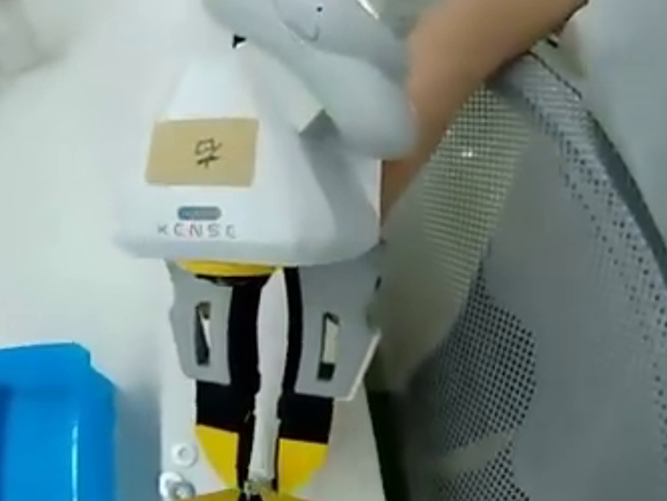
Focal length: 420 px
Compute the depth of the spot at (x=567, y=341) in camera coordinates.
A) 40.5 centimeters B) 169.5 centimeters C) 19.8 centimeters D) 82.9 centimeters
C
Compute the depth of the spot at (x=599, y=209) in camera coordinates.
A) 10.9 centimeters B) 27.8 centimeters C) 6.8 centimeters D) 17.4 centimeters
D
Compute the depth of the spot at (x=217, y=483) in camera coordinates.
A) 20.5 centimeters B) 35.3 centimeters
A
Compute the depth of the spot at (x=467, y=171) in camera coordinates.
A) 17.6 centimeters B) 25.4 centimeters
B
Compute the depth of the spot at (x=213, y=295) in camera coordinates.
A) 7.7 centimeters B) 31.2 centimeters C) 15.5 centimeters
C
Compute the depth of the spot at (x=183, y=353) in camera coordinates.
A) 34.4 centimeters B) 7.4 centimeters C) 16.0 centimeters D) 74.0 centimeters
C
